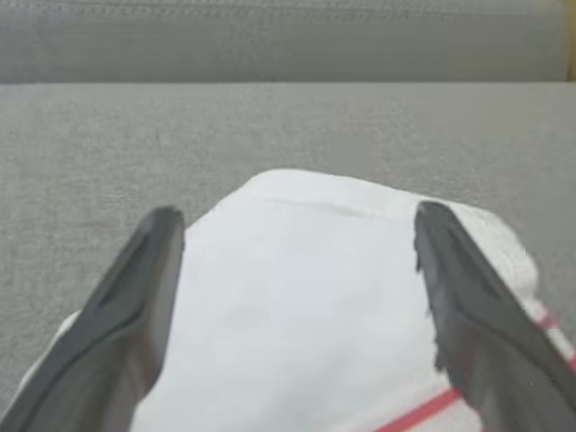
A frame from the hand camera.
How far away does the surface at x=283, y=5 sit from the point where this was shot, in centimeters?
41.6 cm
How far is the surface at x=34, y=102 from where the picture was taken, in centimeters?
25.0 cm
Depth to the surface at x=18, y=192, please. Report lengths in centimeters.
20.4 cm
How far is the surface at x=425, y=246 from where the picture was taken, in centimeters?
9.9 cm
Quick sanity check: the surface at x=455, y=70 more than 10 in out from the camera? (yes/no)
yes
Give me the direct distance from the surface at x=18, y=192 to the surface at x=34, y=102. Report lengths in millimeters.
63 mm
